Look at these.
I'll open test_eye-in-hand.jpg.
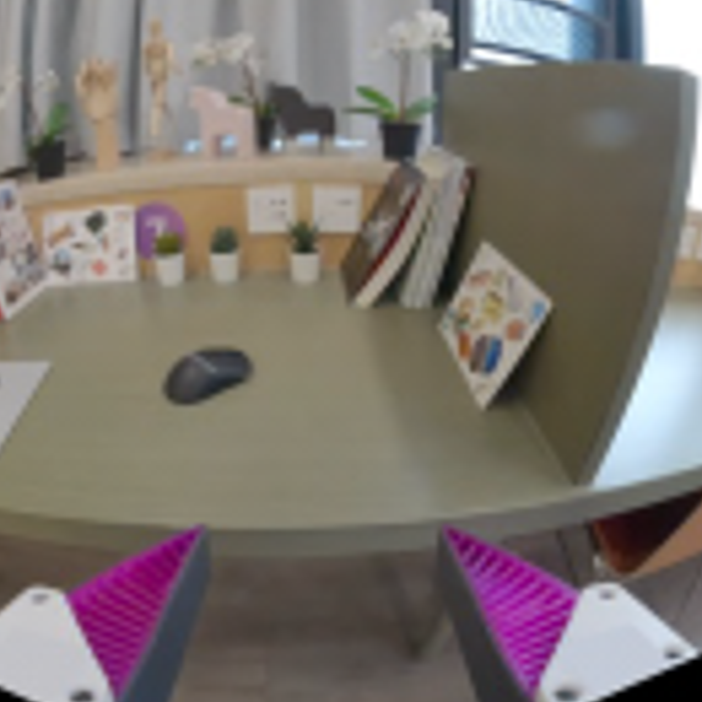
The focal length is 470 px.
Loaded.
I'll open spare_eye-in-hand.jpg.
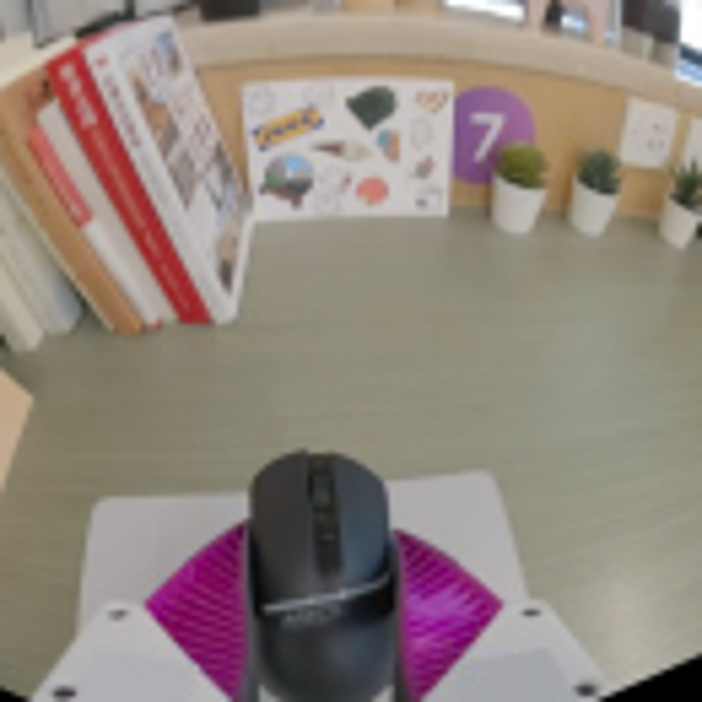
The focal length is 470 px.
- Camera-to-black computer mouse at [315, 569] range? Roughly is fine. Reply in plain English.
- The black computer mouse at [315, 569] sits about 12 centimeters away.
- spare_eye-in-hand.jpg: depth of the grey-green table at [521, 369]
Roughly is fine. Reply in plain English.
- 35 centimeters.
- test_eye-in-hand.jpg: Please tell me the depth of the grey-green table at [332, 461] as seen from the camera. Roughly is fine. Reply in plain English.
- Its depth is about 45 centimeters.
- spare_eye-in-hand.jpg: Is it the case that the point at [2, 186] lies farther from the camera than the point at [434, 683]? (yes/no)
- yes
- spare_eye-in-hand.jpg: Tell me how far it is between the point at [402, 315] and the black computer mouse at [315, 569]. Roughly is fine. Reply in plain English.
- Looks like 28 centimeters.
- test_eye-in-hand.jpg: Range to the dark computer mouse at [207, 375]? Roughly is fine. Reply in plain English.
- The dark computer mouse at [207, 375] sits about 52 centimeters away.
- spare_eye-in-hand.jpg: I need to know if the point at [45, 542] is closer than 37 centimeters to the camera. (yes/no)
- yes
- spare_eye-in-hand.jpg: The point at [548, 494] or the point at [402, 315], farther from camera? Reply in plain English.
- The point at [402, 315] is further.
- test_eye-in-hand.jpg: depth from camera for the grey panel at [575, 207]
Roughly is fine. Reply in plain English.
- The depth is 41 centimeters.
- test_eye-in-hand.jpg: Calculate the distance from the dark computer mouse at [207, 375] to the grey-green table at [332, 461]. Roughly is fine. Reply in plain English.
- Approximately 18 centimeters.
